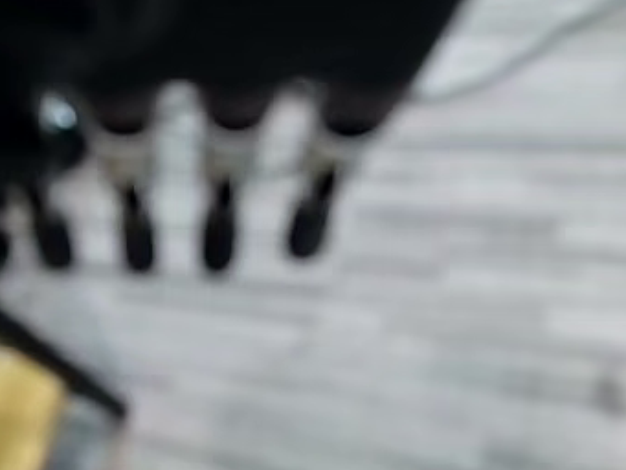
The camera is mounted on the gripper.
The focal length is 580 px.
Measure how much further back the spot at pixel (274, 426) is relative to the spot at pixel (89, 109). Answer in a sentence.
The spot at pixel (274, 426) is farther by 0.581 m.
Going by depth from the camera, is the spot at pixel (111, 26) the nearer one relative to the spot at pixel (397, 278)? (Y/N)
Y.
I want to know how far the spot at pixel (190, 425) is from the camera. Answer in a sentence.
I'd estimate 0.702 m.
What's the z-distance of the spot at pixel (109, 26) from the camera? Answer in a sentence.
Its depth is about 0.068 m.
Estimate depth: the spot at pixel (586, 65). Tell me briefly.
About 0.901 m from the camera.
